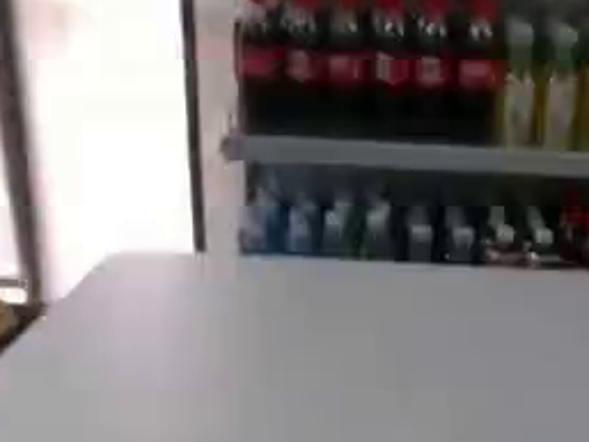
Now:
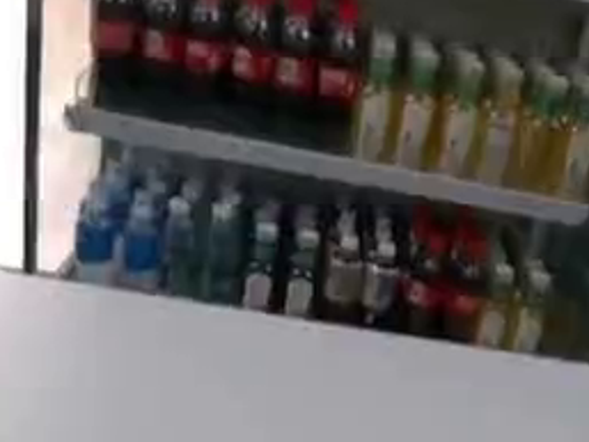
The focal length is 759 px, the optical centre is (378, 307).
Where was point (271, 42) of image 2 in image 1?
[408, 45]
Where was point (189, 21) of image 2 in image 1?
[328, 37]
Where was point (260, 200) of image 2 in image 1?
[408, 205]
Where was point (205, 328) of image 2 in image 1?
[451, 288]
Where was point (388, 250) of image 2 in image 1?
[545, 237]
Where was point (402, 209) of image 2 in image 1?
[549, 197]
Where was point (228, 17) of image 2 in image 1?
[364, 27]
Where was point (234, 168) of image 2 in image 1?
[378, 178]
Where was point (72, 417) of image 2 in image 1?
[366, 370]
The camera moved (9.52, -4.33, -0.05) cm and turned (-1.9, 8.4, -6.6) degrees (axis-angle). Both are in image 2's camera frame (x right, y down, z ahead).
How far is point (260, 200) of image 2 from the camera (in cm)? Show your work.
In image 1: (408, 205)
Lens distortion: small
With the camera's turn undone = (408, 205) rotated by (1.9, -8.4, 6.6) degrees = (310, 177)
Shift in x = 310 − 260 = 50 px
Pixels from centre = 310 − 378 = -68 px
Depth = (focal length × move right − pixels from centre × move ahead) ÷ shift = (759 × 9.52 − (-68) × (-0.05)) ÷ 50 = (7225.68 − 3.4) ÷ 50 = 7222.28 ÷ 50 = 144.4 cm
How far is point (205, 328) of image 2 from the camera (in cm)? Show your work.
In image 1: (451, 288)
Lens distortion: small
With the camera's turn undone = (451, 288) rotated by (1.9, -8.4, 6.6) degrees = (343, 265)
Shift in x = 343 − 205 = 138 px
Pixels from centre = 343 − 378 = -35 px
Depth = (focal length × move right − pixels from centre × move ahead) ÷ shift = (759 × 9.52 − (-35) × (-0.05)) ÷ 138 = (7225.68 − 1.75) ÷ 138 = 7223.93 ÷ 138 = 52.3 cm
